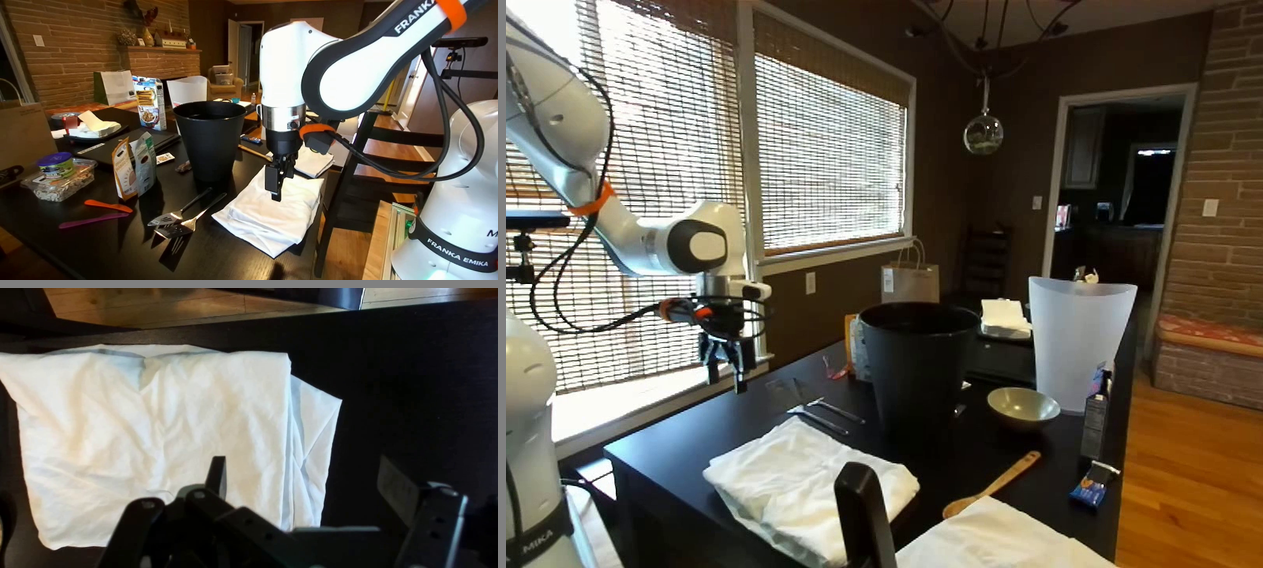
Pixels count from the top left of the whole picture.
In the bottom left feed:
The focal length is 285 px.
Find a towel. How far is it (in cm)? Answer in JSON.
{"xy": [156, 443], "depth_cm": 35.0}
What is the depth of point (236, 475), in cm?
35.0
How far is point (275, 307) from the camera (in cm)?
120.6
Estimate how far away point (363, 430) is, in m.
0.34
